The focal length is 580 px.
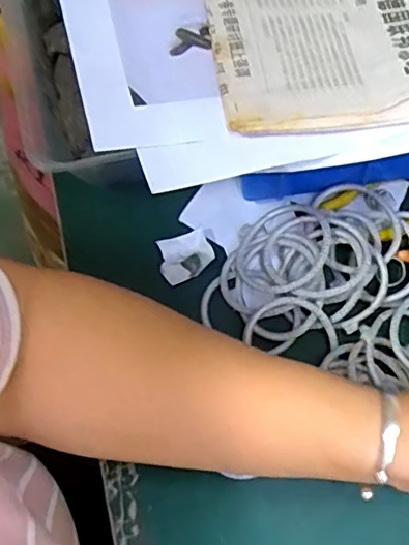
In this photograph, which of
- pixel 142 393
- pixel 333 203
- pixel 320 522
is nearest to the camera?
pixel 142 393

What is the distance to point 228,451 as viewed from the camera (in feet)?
0.850

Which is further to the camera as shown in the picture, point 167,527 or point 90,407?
point 167,527

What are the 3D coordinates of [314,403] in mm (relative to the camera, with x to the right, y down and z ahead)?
(48, 58, 246)

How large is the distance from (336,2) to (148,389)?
0.764 feet

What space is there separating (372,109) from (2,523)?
26.0 cm

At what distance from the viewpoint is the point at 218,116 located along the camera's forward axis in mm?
295

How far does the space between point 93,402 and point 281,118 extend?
0.164 meters

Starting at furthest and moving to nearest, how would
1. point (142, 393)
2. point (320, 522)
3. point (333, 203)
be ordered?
point (333, 203)
point (320, 522)
point (142, 393)

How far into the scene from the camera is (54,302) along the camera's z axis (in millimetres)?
286

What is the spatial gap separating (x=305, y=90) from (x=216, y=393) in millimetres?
158

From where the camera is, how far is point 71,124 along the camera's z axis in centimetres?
37.6

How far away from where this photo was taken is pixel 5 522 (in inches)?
10.10

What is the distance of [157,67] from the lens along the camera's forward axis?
31.0 cm

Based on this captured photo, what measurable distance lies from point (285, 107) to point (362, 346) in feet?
0.477

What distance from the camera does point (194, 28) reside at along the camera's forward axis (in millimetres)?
322

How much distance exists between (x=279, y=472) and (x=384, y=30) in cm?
24.1

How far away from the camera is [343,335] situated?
354 mm

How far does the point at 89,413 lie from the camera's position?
0.884ft

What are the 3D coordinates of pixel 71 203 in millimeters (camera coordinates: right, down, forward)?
(-89, -46, 418)

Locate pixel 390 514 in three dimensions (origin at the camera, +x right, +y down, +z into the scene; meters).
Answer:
(0.109, 0.142, 0.318)

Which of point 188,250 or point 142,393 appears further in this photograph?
point 188,250
